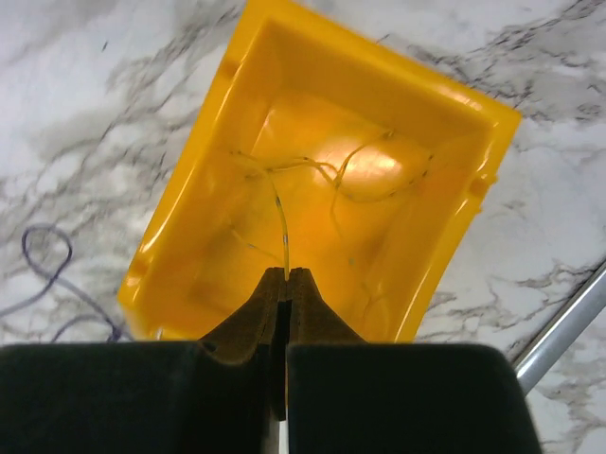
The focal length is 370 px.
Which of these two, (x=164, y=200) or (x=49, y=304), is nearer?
(x=164, y=200)

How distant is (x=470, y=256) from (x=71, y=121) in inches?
10.19

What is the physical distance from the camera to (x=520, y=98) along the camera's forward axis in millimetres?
224

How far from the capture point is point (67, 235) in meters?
0.23

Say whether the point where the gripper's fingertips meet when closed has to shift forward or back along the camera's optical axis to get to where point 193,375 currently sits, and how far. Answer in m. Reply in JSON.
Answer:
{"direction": "back", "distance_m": 0.112}

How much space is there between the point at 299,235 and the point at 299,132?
0.06 metres

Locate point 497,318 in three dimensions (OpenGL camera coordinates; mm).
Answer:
(122, -57, -234)

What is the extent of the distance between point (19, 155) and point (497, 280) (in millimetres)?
306

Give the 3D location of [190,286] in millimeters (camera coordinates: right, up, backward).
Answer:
(-69, -35, -224)

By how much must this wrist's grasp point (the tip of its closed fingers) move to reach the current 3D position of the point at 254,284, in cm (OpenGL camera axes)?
(-2.6, -1.4, -8.1)

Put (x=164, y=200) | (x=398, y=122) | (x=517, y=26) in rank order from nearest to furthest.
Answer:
(x=164, y=200) → (x=398, y=122) → (x=517, y=26)

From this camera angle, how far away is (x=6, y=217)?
0.23 meters

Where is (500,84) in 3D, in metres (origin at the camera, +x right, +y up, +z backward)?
(0.118, 0.087, -0.223)

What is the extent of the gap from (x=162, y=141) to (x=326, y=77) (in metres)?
0.11

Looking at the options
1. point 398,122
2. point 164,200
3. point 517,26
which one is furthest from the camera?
point 517,26

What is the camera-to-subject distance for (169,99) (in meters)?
0.22

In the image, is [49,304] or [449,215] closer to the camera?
[449,215]

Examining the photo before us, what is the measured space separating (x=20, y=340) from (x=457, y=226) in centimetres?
26.8

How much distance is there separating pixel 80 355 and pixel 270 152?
0.20 meters

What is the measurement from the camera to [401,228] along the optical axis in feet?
0.71

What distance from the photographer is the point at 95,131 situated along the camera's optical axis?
0.736ft

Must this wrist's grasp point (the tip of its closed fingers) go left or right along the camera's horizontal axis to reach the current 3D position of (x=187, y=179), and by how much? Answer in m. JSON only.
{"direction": "left", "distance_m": 0.042}

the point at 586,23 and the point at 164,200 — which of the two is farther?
the point at 586,23

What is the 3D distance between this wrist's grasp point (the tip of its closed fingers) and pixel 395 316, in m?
0.05

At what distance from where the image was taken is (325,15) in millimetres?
219

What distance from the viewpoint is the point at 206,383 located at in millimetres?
41

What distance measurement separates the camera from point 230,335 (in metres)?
0.08
